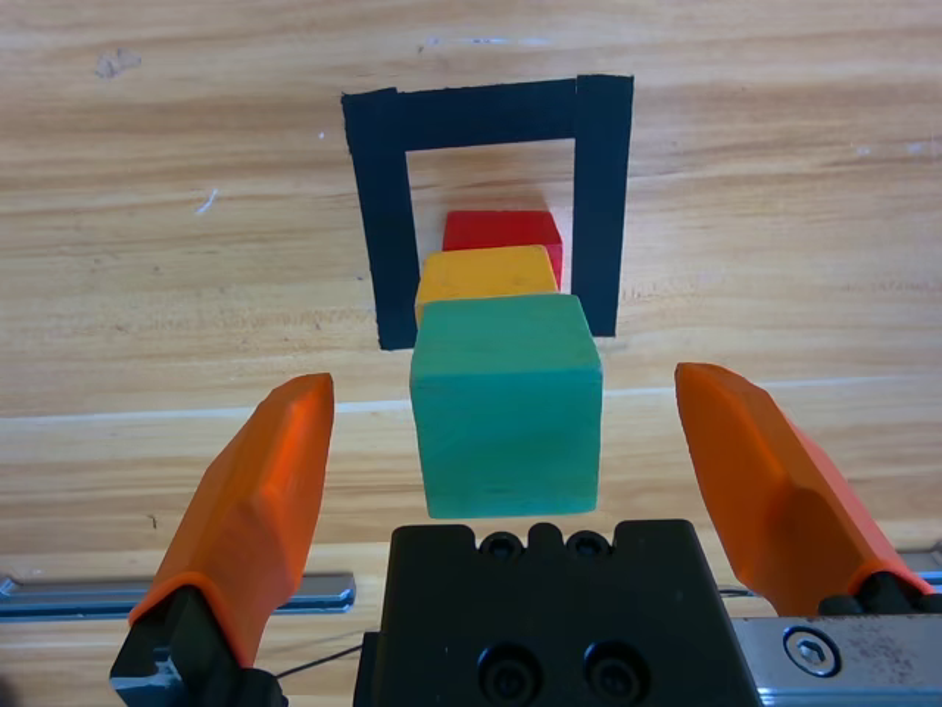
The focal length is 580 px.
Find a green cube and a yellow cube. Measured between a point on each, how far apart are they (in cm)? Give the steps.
Green cube: at (507, 404), depth ≈ 11.9 cm
Yellow cube: at (486, 274), depth ≈ 17.0 cm
Difference across the image ≈ 3.4 cm
Depth difference = 17.0 - 11.9 = 5.1 cm
Total distance = √(difference across the image² + depth difference²) = √(3.4² + 5.1²) = 6.1 cm
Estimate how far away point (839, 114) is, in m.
0.20
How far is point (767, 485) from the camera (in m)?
0.10
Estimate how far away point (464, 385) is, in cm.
11.7
